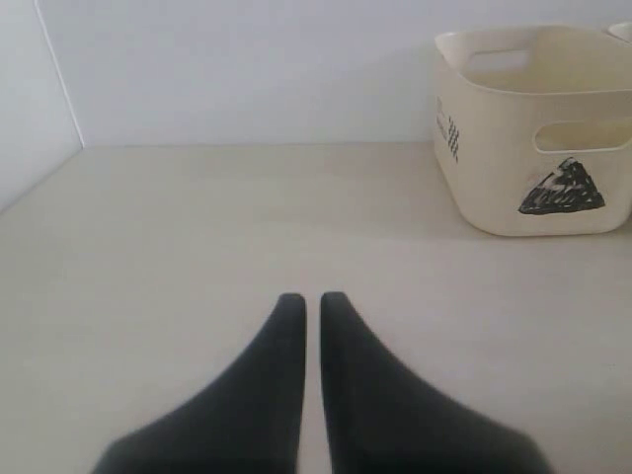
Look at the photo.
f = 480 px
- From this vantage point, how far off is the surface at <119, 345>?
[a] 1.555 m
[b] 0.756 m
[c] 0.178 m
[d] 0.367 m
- [d]
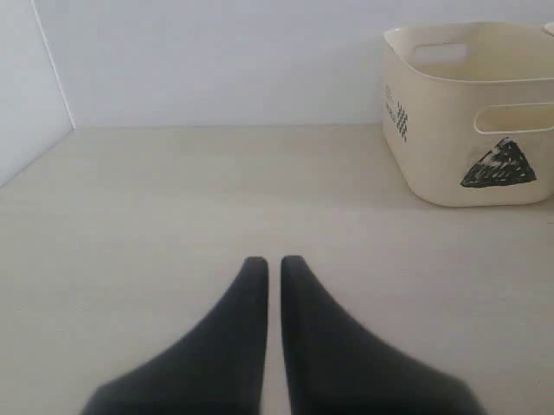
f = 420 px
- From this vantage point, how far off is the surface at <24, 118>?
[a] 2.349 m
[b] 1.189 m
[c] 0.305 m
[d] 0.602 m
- [d]
